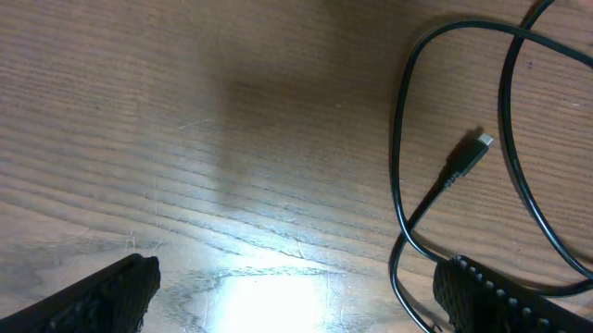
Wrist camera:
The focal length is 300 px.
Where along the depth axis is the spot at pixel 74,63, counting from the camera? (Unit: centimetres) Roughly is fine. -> 16 cm
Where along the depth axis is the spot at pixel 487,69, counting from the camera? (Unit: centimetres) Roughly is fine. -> 17 cm
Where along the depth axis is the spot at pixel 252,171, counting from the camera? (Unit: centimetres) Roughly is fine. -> 17 cm
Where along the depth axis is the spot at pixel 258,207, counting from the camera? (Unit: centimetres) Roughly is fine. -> 17 cm
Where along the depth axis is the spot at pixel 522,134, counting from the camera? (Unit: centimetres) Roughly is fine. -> 18 cm
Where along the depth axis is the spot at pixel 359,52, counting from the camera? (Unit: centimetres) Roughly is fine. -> 17 cm
